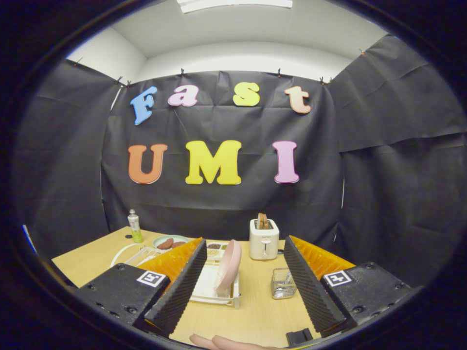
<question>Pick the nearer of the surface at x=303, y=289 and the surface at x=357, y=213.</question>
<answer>the surface at x=303, y=289</answer>
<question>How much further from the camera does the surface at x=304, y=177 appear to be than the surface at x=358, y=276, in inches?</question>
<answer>32.7in</answer>
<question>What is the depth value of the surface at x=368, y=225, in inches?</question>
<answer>21.7in</answer>
